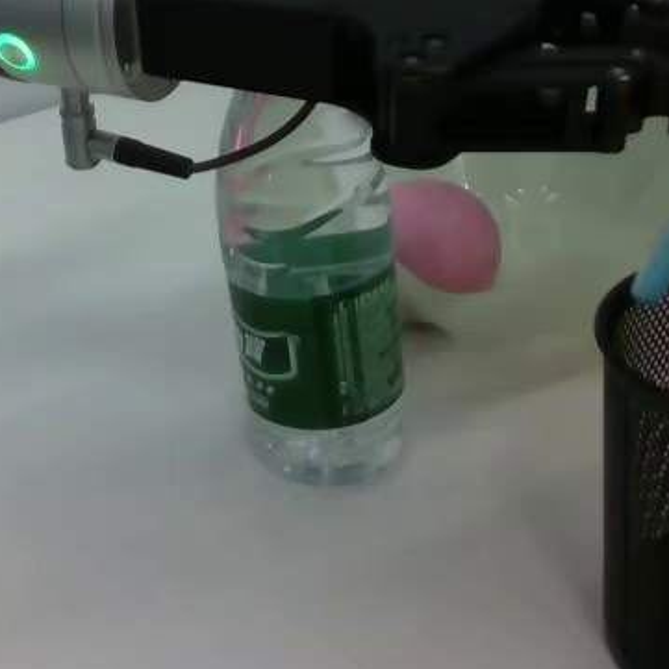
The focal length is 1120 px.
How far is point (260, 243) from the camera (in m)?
0.37
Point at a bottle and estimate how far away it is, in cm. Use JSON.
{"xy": [302, 206], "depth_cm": 36.2}
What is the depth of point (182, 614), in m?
0.36
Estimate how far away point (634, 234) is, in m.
0.53
